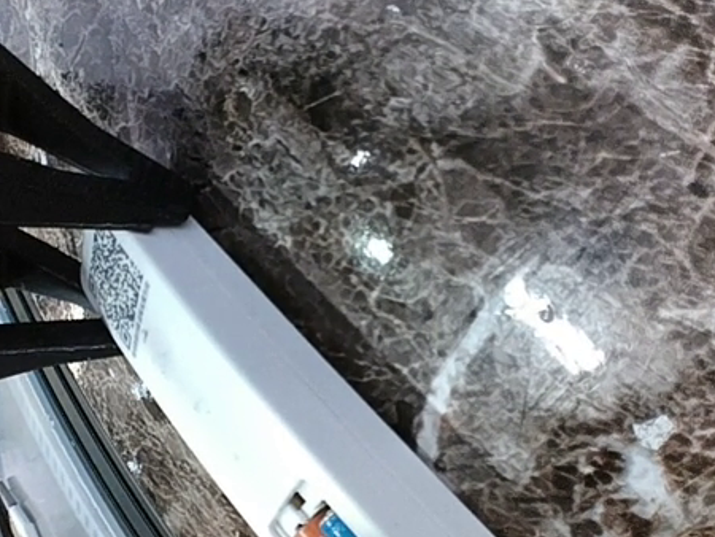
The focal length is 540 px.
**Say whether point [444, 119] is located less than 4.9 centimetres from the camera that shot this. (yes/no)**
No.

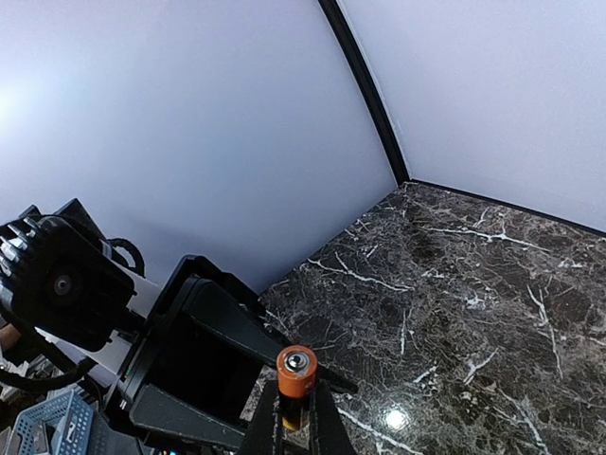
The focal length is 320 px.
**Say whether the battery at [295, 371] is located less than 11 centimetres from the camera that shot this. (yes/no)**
Yes.

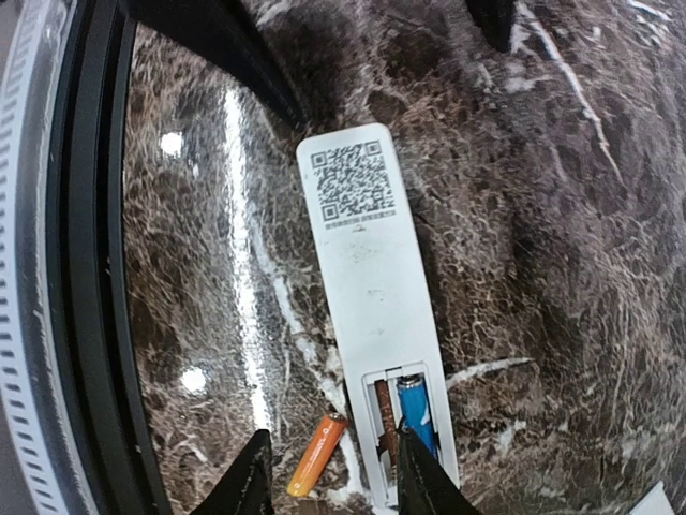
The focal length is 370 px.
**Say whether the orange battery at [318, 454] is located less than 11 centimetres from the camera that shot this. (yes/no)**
No.

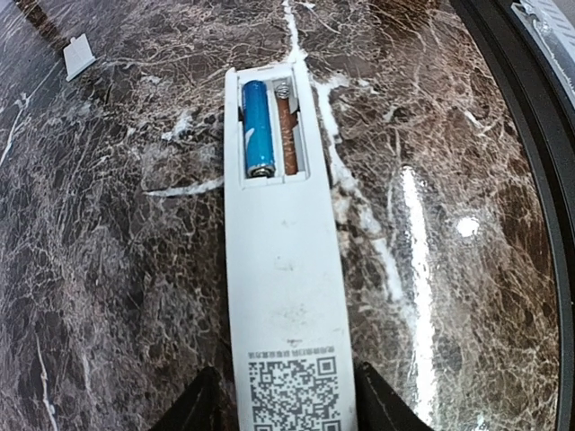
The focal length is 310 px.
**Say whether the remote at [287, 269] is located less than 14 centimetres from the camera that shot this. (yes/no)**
Yes.

